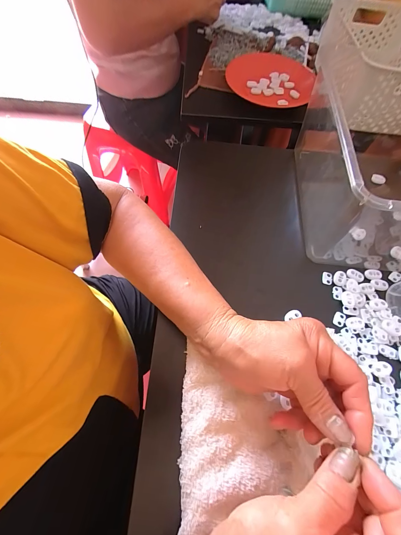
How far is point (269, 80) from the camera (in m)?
0.51
